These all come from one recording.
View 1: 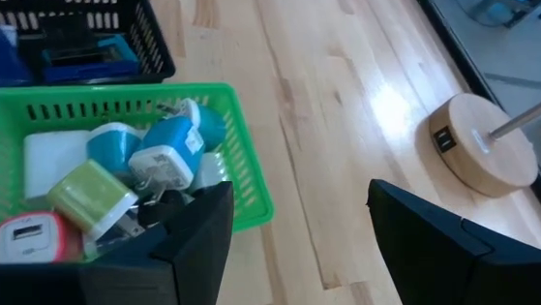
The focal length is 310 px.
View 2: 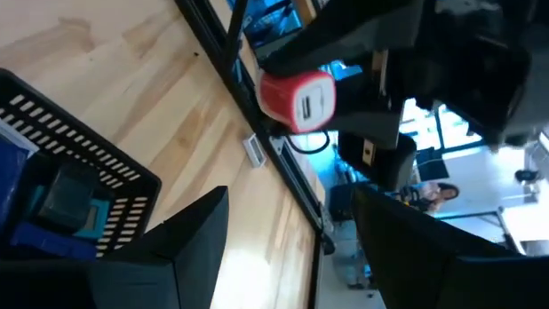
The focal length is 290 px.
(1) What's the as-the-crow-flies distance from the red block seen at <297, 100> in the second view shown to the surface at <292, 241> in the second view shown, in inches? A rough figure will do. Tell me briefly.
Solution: Estimated: 22 inches.
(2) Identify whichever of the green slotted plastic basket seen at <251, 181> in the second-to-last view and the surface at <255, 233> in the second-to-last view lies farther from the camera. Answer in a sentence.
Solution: The surface at <255, 233> in the second-to-last view is deeper.
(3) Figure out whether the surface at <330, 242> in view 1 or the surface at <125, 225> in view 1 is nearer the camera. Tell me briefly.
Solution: The surface at <125, 225> in view 1.
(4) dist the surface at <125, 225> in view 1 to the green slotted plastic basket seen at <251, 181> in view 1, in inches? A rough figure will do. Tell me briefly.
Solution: Around 3 inches, point to point.
